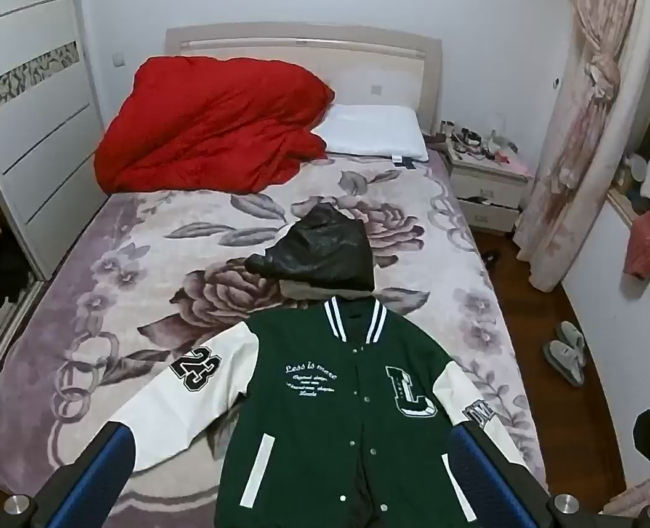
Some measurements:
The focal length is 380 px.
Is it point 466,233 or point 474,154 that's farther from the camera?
Point 474,154.
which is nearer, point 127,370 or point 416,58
Point 127,370.
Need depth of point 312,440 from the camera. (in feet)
2.3 ft.
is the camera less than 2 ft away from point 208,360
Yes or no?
No.
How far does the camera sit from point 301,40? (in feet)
5.1 ft.
